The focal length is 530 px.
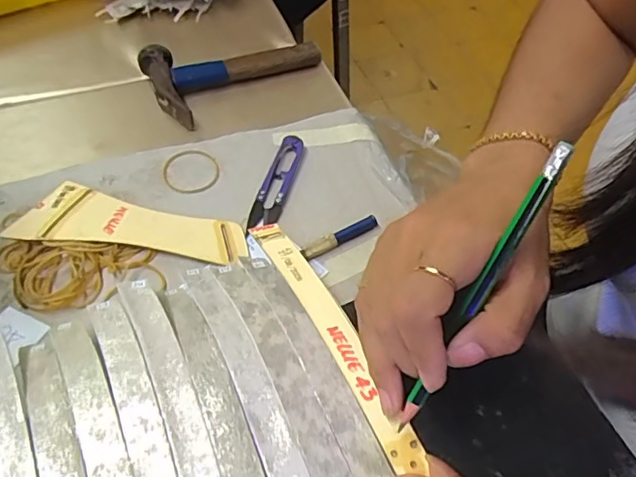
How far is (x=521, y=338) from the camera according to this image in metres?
0.222

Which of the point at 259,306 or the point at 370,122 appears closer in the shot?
the point at 259,306

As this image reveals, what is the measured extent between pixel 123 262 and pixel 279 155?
0.148 meters

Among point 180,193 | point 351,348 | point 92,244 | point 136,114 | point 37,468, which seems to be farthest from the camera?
point 136,114

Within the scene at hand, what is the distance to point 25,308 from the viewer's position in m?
0.337

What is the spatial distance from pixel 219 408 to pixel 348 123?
0.279 m

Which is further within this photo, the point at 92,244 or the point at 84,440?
the point at 92,244

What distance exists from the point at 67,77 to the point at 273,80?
0.187m

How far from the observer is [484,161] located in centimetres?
29.1

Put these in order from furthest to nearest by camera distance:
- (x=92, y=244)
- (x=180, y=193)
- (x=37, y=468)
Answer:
(x=180, y=193) → (x=92, y=244) → (x=37, y=468)

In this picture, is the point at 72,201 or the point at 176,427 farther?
the point at 72,201

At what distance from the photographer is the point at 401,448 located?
254 millimetres

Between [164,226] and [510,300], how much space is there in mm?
249

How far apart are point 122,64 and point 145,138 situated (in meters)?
0.112

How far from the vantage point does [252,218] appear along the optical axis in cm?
39.4

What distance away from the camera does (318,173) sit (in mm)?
420

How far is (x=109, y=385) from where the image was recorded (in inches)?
10.51

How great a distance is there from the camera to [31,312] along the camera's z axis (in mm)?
335

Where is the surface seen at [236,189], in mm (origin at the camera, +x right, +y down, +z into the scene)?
(-63, -38, 409)

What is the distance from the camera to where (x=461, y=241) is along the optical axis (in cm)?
22.3

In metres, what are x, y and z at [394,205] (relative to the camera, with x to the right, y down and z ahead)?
(0.059, -0.025, 0.405)

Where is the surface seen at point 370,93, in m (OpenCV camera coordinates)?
(0.161, -0.444, 1.601)

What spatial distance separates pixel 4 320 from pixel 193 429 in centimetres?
16.1
